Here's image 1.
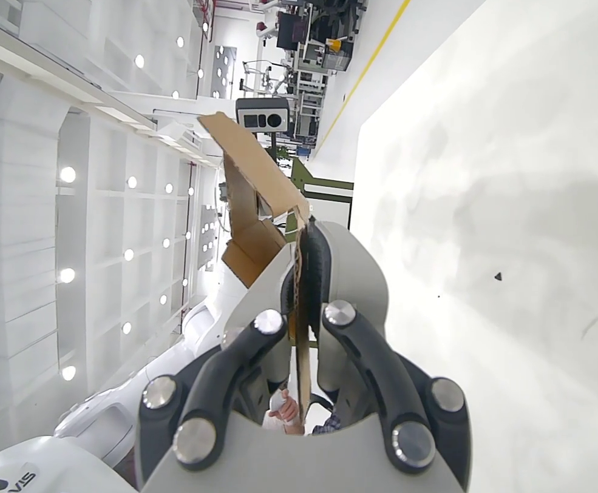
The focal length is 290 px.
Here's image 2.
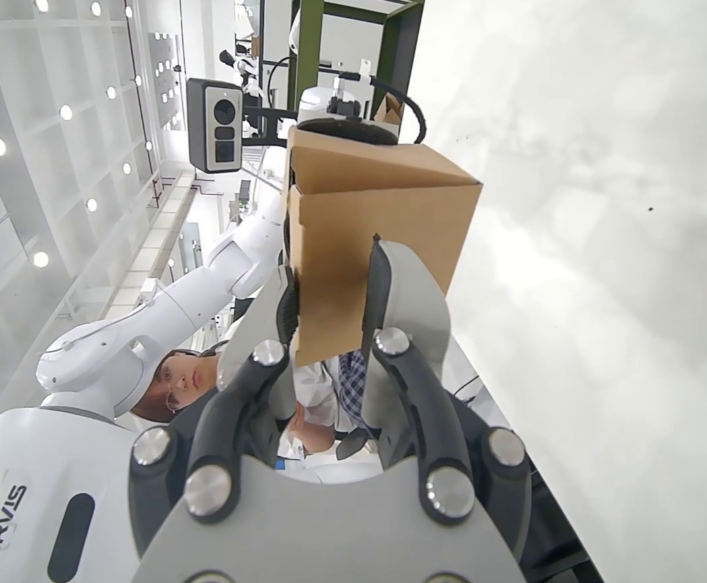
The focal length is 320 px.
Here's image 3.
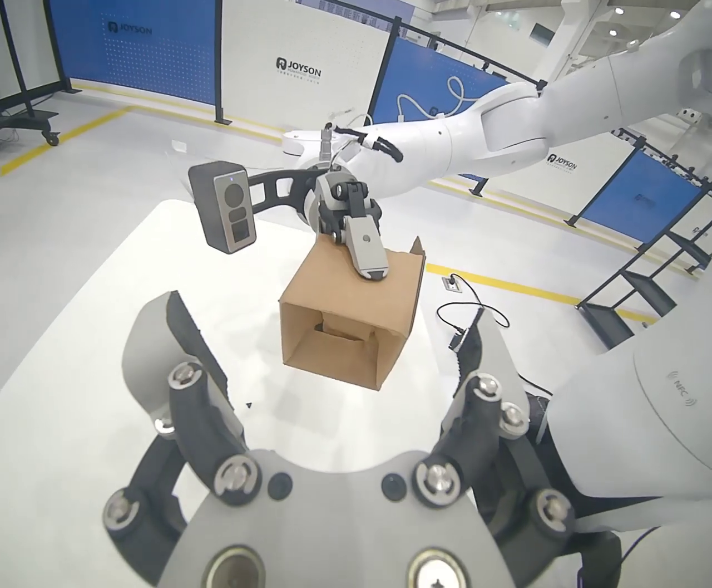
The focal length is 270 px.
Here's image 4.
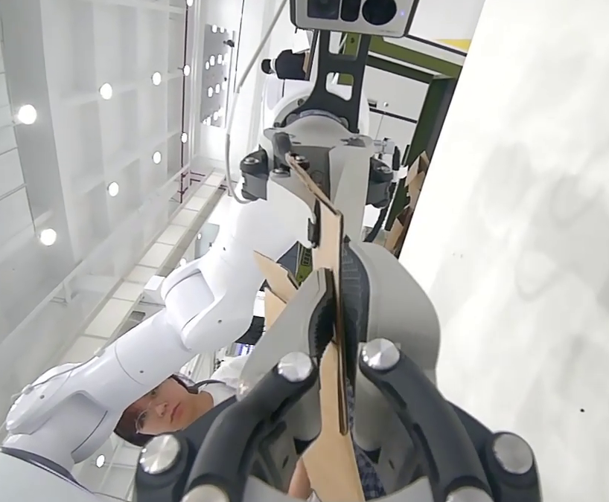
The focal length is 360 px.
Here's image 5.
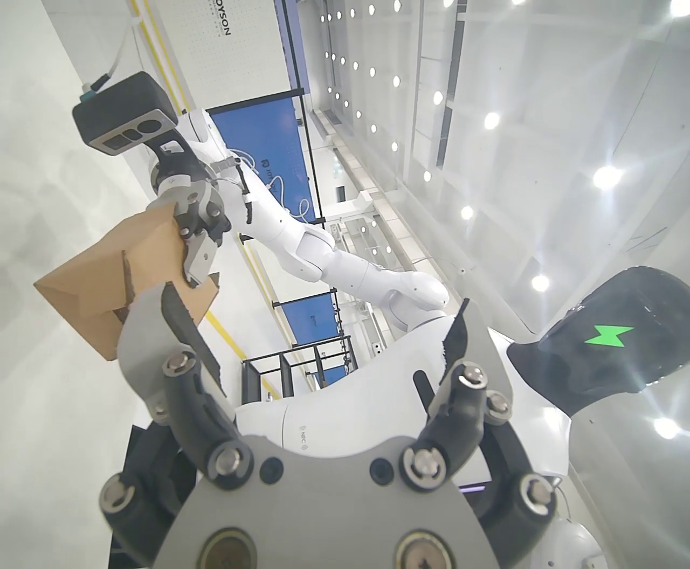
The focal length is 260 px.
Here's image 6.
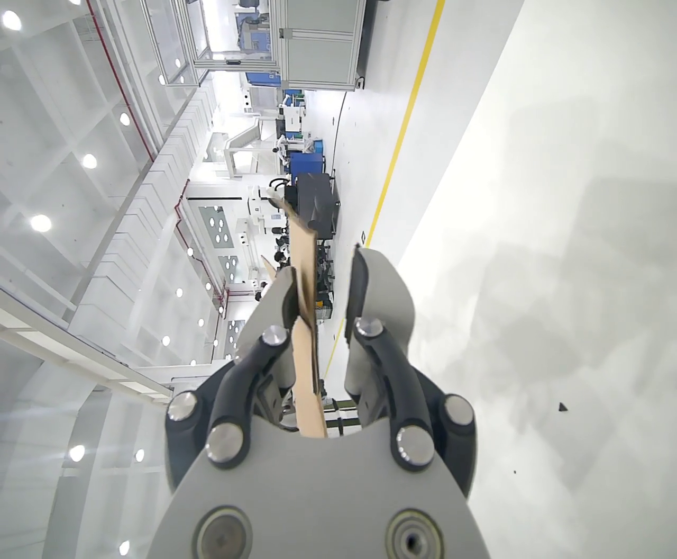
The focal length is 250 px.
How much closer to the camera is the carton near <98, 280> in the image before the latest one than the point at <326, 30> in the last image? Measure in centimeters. 192cm.
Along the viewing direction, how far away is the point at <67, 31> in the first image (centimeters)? 361cm.
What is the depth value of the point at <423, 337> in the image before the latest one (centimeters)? 45cm.
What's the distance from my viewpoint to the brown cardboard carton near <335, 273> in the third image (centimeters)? 18cm.
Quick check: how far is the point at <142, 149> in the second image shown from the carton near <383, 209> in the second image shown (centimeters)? 762cm.
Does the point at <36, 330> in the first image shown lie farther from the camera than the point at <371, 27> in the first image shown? Yes.
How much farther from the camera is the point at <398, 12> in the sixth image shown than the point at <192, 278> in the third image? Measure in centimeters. 127cm.
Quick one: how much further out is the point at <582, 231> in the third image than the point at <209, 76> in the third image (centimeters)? 77cm.
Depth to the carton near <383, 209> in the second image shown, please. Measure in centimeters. 12cm.
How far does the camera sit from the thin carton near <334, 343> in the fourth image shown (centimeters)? 12cm.
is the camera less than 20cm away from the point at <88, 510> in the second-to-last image No.
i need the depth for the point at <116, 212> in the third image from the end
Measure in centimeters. 601cm.
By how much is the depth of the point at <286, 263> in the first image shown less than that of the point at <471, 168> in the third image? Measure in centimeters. 25cm.
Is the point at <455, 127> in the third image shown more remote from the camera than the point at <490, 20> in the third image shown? No.
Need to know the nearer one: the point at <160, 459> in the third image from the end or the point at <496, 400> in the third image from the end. The point at <160, 459> in the third image from the end.
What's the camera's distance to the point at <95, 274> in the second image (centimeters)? 489cm.
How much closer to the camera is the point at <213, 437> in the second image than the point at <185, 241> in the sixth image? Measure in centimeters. 707cm.
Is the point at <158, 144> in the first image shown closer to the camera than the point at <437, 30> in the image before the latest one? No.
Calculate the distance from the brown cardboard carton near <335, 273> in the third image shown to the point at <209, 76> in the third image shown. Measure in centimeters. 311cm.
